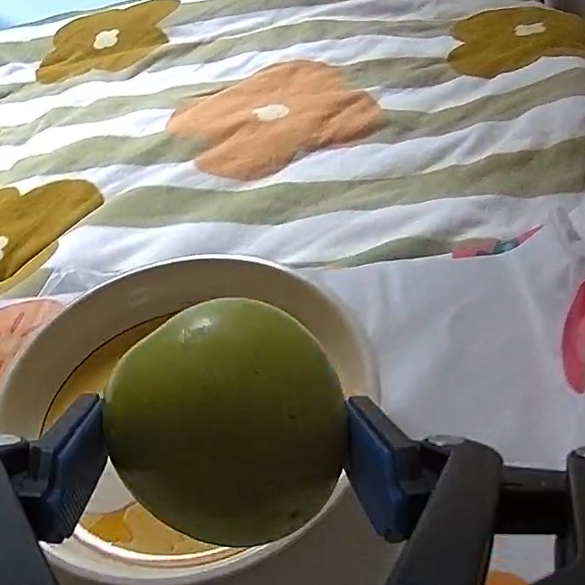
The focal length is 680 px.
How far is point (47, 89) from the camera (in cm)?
116.3
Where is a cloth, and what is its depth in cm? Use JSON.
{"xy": [466, 345], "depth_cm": 35.0}
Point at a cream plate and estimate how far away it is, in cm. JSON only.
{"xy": [355, 345], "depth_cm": 32.7}
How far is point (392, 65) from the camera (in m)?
0.95
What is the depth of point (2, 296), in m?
0.76
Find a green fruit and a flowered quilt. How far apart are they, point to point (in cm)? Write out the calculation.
Green fruit: at (225, 421), depth ~ 12.0 cm
Flowered quilt: at (210, 115), depth ~ 94.9 cm
Gap in the image plane ~ 21.7 cm
Depth gap = 94.9 - 12.0 = 82.9 cm
Total distance = sqrt(gap in the image plane**2 + depth gap**2) = sqrt(21.7**2 + 82.9**2) = 85.7 cm
